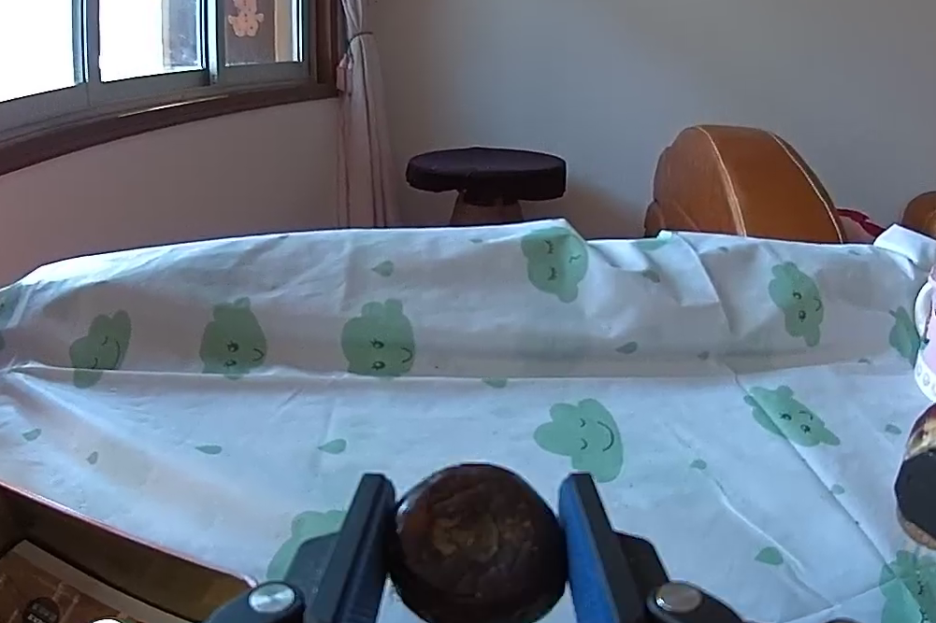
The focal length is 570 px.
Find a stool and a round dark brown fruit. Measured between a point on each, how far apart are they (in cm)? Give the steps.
Stool: pixel (489, 180), depth ~ 194.7 cm
Round dark brown fruit: pixel (479, 547), depth ~ 10.3 cm
Offset across the image ~ 62.0 cm
Depth offset = 194.7 - 10.3 = 184.4 cm
Distance = sqrt(offset across the image**2 + depth offset**2) = sqrt(62.0**2 + 184.4**2) = 194.5 cm
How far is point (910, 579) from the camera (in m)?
0.175
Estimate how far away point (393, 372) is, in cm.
33.4
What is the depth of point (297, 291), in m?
0.344
